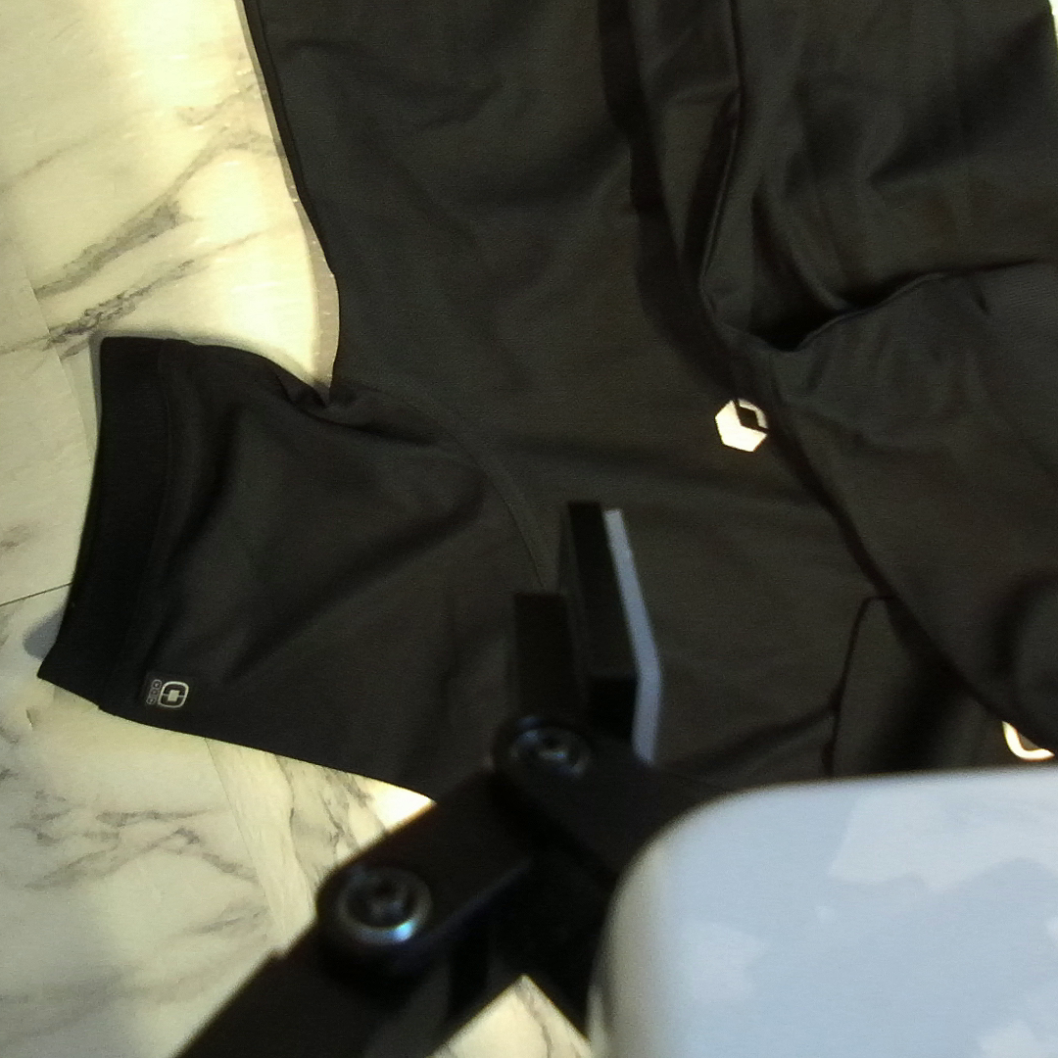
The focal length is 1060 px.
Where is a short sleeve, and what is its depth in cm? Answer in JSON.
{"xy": [272, 549], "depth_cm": 44.1}
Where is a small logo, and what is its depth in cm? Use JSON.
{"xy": [168, 693], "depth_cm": 45.3}
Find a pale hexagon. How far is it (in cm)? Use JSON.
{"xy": [744, 422], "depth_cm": 41.8}
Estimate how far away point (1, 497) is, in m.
0.450
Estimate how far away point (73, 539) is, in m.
0.452
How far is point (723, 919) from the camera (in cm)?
6.8
